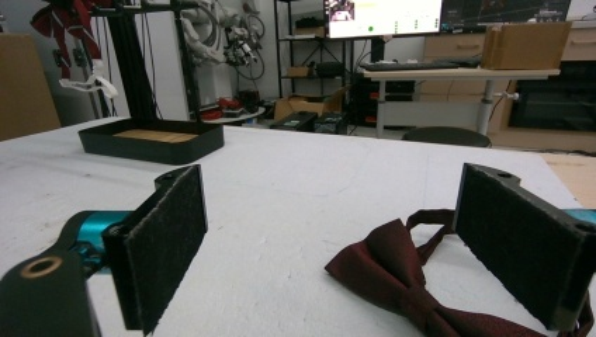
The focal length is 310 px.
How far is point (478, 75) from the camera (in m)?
1.247
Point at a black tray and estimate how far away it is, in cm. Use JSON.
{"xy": [175, 153], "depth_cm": 37.5}
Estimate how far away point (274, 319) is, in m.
0.162
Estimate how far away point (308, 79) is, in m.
3.319
